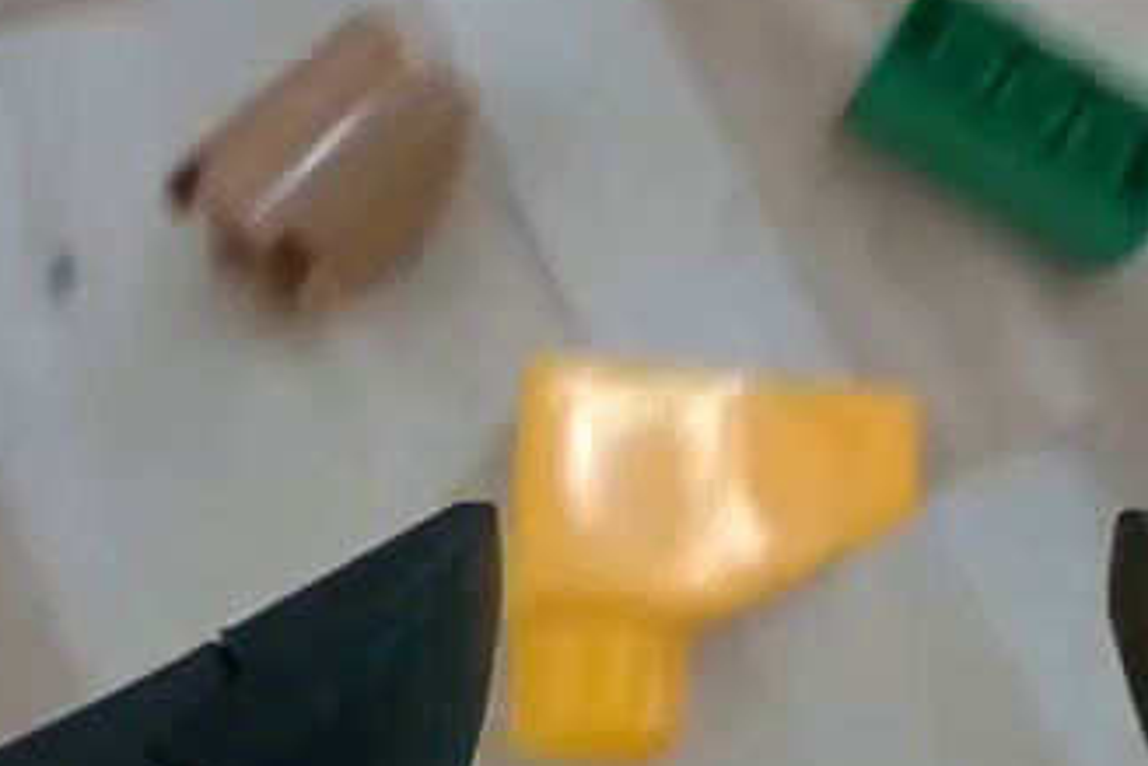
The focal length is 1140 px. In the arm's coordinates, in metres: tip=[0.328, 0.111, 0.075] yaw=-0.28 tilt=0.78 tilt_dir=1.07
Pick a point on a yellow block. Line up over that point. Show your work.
Yellow block: at (687, 547)
Going straight down, the gripper lands at: (685, 643)
Error right in the picture ~ -0.001 m
Error up in the picture ~ 0.013 m
Picture right, in the arm's axes = (cos(yaw), sin(yaw)) = (cos(-0.28), sin(-0.28)) = (0.961, -0.276)
Picture up, in the arm's axes = (-sin(yaw), cos(yaw)) = (0.276, 0.961)
Move = error right * picture right + error up * picture up = -0.001 * (0.961, -0.276) + 0.013 * (0.276, 0.961) = (0.003, 0.013) m
New position = tip + move = (0.328, 0.111) + (0.003, 0.013) = (0.331, 0.124) m
Length of the move = sqrt(0.003**2 + 0.013**2) = 0.013 m
Lined up to begin with (within 0.02 m)? 0.013 < 0.02, so yes
